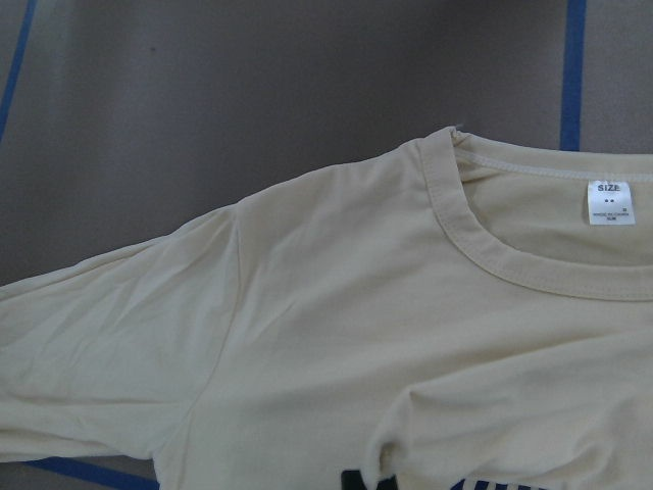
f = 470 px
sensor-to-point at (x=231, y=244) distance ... 29.6 centimetres.
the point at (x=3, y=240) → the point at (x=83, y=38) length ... 16.1 centimetres.
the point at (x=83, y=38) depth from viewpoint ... 35.6 centimetres.
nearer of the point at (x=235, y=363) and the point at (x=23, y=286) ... The point at (x=235, y=363).
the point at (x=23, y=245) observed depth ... 33.3 centimetres.
